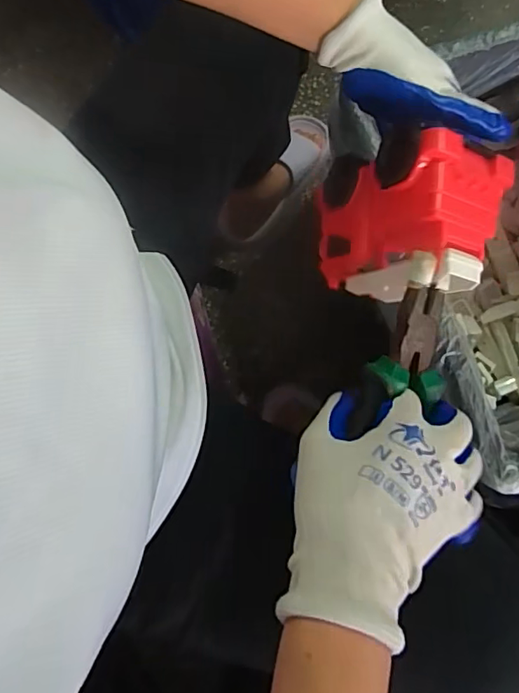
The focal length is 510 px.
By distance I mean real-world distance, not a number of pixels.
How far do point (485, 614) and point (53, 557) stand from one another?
1.135 ft

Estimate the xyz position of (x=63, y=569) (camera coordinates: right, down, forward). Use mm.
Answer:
(-73, 78, 234)

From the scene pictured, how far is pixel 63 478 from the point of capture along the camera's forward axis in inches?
9.43

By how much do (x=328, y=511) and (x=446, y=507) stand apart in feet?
0.222

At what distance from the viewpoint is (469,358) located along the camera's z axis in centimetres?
47.9

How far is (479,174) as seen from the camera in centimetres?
30.7

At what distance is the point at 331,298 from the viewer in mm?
823

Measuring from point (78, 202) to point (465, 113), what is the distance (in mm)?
256

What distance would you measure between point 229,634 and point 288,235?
0.555 meters

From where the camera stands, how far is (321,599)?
0.275 metres

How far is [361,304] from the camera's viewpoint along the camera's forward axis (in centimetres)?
80.8

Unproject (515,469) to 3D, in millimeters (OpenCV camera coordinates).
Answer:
(227, 96, 466)

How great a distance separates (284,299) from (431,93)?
55.5 centimetres

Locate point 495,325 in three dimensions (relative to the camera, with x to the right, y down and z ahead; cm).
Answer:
(33.0, -3.9, 69.1)

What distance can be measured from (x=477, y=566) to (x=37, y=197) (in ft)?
1.398

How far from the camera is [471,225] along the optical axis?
1.032ft

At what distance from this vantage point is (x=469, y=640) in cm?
43.3

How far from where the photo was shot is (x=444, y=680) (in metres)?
0.427
